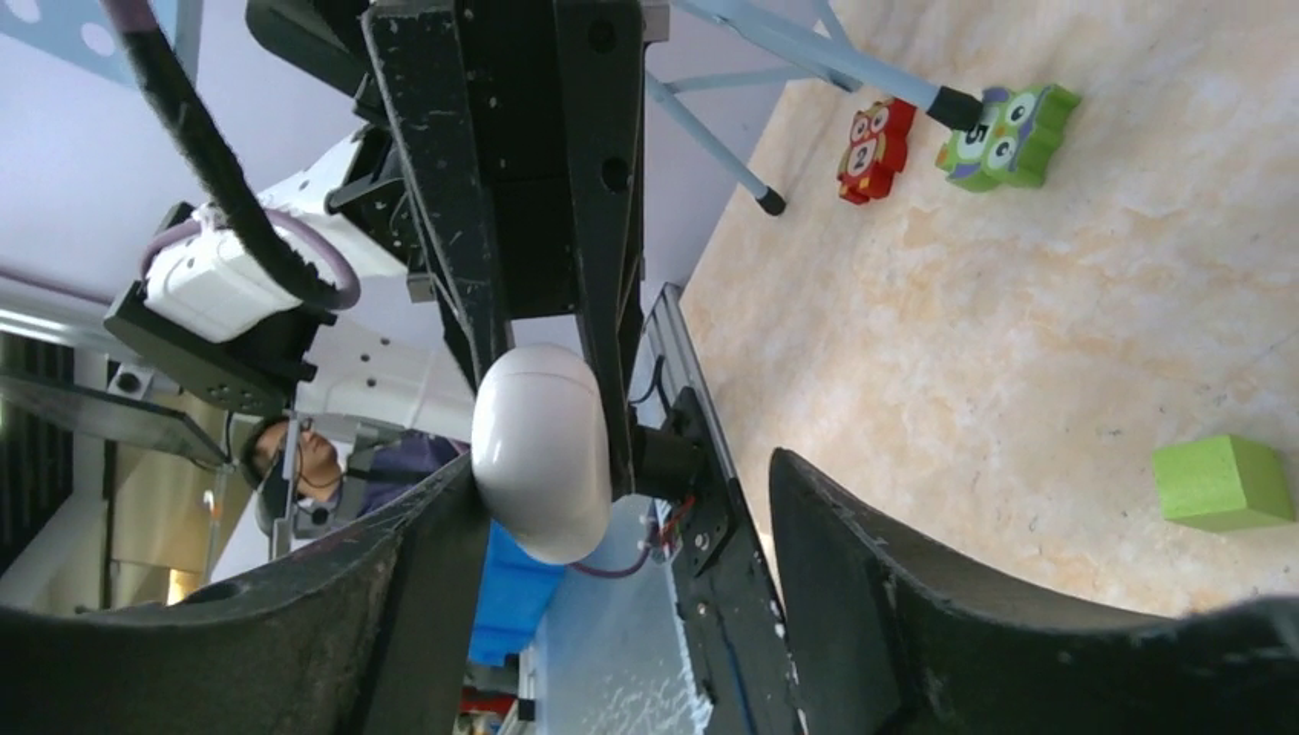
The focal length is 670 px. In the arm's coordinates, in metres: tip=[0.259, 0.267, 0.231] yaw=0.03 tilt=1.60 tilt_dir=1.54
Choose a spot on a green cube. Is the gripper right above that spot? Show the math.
Green cube: pixel (1220, 475)
Spot straight below the gripper: (1221, 632)
Offset right in the image ≈ 0.036 m
Offset up in the image ≈ 0.033 m
Image right, in the arm's axes = (cos(yaw), sin(yaw)) = (cos(0.03), sin(0.03)) = (1.000, 0.030)
Image up, in the arm's axes = (-sin(yaw), cos(yaw)) = (-0.030, 1.000)
Move = offset right × image right + offset up × image up = 0.036 × (1.000, 0.030) + 0.033 × (-0.030, 1.000) = (0.035, 0.034) m
Target = tip + move = (0.259, 0.267) + (0.035, 0.034) = (0.294, 0.301) m
Distance to move = √(0.035² + 0.034²) = 0.049 m
Lined up (within 0.02 m)? 0.049 ≥ 0.02, so no
